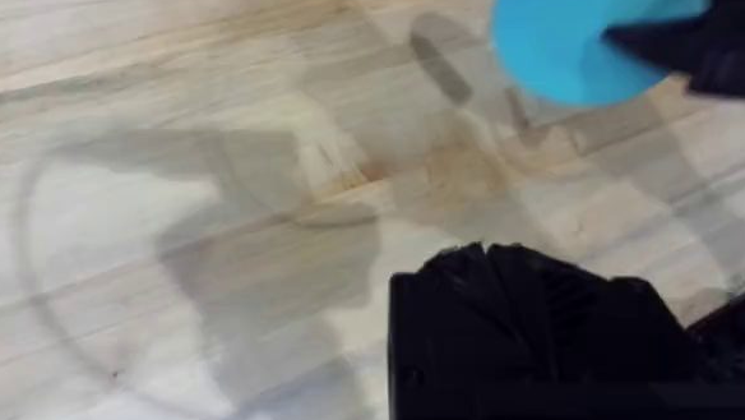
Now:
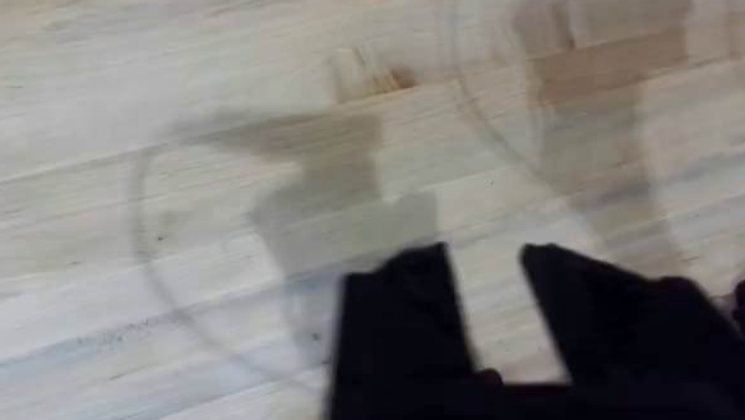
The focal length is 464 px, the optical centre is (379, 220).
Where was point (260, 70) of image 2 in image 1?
[221, 178]
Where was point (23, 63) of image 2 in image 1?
out of view
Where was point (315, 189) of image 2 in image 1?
[288, 295]
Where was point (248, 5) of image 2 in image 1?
[202, 111]
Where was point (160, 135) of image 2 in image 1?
[110, 260]
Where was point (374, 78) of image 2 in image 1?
[341, 174]
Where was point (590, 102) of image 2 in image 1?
[546, 178]
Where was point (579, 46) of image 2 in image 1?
[533, 125]
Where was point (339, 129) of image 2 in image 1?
[309, 230]
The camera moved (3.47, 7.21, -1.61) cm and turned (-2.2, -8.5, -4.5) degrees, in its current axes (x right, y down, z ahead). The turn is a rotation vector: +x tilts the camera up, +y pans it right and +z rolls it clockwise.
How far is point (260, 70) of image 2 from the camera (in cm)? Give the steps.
Same point in image 1: (221, 178)
Lens distortion: small
Corrected for the turn = (221, 178) rotated by (2.2, 8.5, 4.5) degrees = (298, 153)
Disparity in y = 153 - 70 = 83 px
Pixels from centre = 153 - 220 = -67 px
Depth = (focal length × move down - pixels from centre × move ahead) / disparity = (464 × 7.21 - (-67) × (-1.61)) / 83 = (3345.44 - 107.87) / 83 = 3237.57 / 83 = 39.0 cm
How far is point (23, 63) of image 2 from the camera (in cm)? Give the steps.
Same point in image 1: out of view, so can't triangulate
Depth ≈ 35.9 cm
